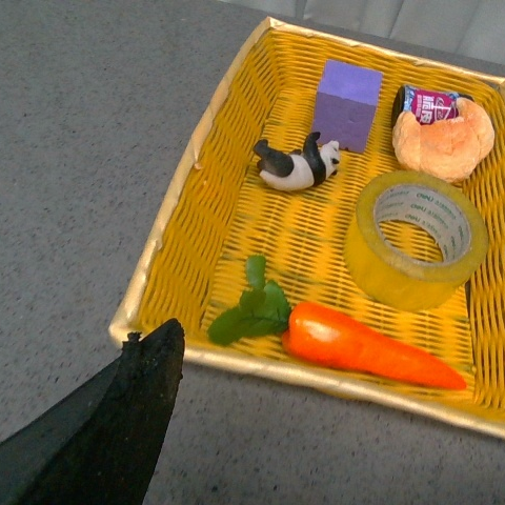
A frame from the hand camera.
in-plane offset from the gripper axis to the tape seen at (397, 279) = 49 millimeters right and 99 millimeters down
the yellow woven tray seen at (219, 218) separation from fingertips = 257 millimeters
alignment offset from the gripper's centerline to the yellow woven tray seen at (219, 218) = 87 millimeters left and 74 millimeters down
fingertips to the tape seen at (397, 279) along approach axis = 178 millimeters
